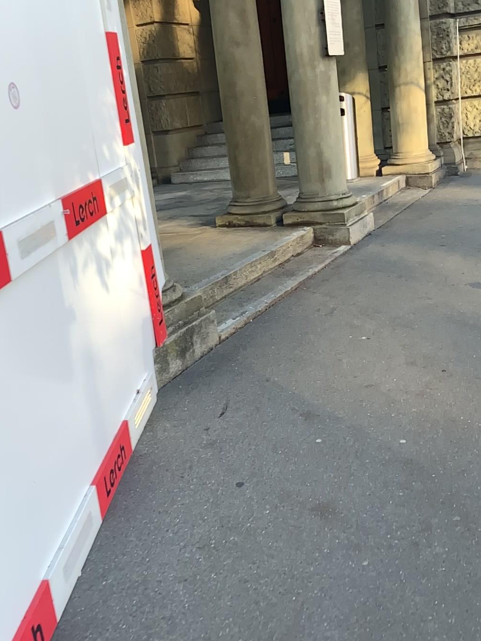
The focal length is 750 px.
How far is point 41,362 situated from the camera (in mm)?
2343

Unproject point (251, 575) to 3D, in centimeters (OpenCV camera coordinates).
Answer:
(3, 77, 234)

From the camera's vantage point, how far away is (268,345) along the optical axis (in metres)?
4.19

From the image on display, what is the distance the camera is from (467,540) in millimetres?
2376

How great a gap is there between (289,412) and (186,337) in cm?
98

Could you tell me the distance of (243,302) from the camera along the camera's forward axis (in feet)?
15.9

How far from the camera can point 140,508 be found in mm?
2771

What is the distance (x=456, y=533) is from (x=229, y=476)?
0.88 metres

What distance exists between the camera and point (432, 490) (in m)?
2.66

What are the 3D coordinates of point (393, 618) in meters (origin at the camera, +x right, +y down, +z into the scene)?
(0.41, 0.80, 2.10)

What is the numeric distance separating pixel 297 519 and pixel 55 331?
1.02 m

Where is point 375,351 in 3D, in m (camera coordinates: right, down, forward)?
(0.70, 0.16, 3.92)

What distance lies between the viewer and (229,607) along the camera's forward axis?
2.22 metres

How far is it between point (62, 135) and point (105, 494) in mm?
1306

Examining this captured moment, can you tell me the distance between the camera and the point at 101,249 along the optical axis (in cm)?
303

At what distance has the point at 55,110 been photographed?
258cm
